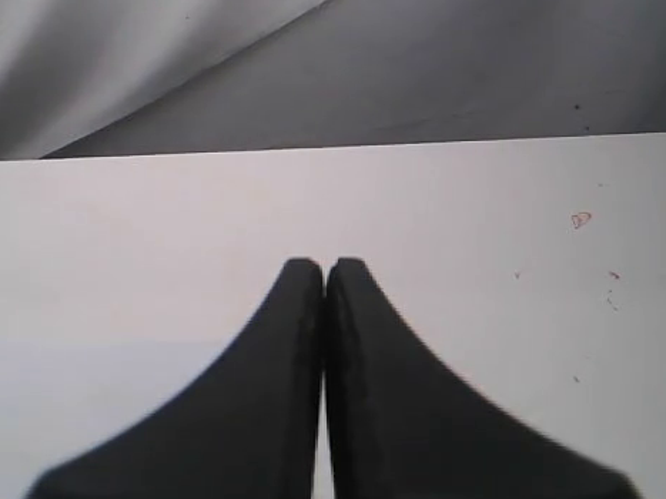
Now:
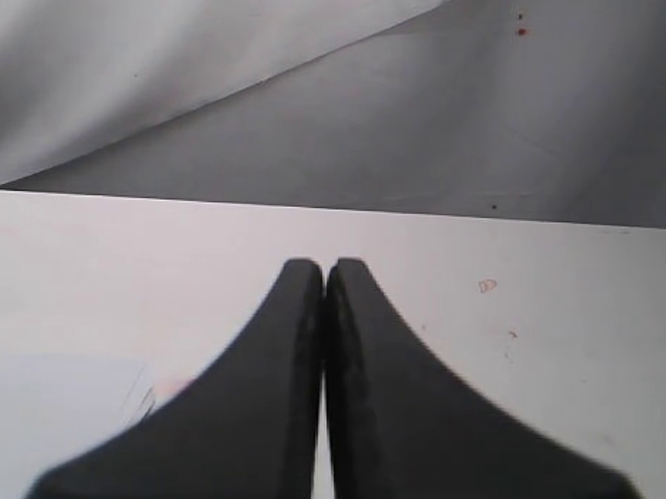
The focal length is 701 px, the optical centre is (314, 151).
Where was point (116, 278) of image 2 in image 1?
[198, 248]
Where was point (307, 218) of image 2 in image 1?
[381, 159]
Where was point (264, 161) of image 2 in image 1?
[329, 88]
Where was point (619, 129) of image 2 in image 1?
out of view
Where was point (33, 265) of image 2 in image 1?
[118, 242]
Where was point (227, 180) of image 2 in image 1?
[294, 111]
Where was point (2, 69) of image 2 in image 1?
[56, 27]
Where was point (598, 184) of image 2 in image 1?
out of view
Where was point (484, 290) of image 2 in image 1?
[577, 225]
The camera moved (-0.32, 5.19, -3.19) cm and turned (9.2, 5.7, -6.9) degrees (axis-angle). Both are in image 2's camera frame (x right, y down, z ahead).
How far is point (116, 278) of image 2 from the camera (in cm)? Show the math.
Match in image 1: (198, 248)
Lens distortion: small
Without the rotation = (198, 248) rotated by (-9.2, -5.7, 6.9) degrees = (101, 350)
Shift in y = 350 - 278 = 72 px
Pixels from centre = 350 - 151 = 199 px
Depth = (focal length × move down - pixels from centre × move ahead) / shift = (701 × 5.19 - 199 × (-3.19)) / 72 = (3638.19 - (-634.81)) / 72 = 4273 / 72 = 59.3 cm
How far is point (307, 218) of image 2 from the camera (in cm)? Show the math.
Match in image 1: (381, 159)
Lens distortion: small
Without the rotation = (381, 159) rotated by (-9.2, -5.7, 6.9) degrees = (303, 276)
Shift in y = 276 - 218 = 58 px
Pixels from centre = 276 - 151 = 125 px
Depth = (focal length × move down - pixels from centre × move ahead) / shift = (701 × 5.19 - 125 × (-3.19)) / 58 = (3638.19 - (-398.75)) / 58 = 4036.94 / 58 = 69.6 cm
